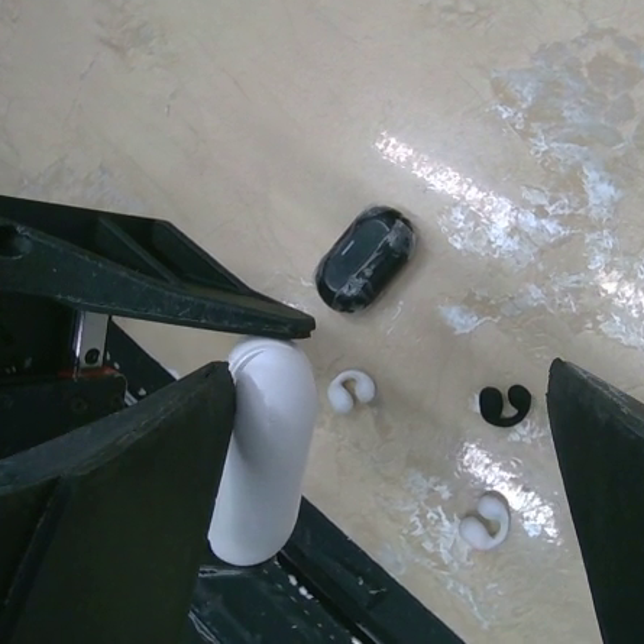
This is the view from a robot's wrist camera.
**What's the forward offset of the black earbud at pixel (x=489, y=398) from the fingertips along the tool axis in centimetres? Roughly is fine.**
around 7 centimeters

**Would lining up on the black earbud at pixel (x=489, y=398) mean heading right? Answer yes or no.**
yes

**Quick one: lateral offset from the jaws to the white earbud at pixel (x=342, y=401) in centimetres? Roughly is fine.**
left by 3 centimeters

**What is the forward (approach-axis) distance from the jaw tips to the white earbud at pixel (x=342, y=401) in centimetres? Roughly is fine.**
around 8 centimeters

